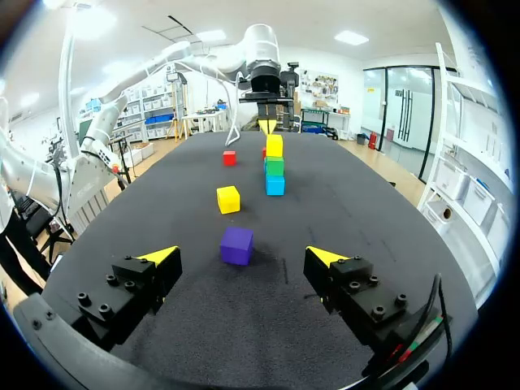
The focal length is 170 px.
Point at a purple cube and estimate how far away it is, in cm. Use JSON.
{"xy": [236, 246], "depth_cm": 16.7}
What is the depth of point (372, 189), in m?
0.32
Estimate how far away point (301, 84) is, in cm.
386.4
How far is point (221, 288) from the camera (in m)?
0.15
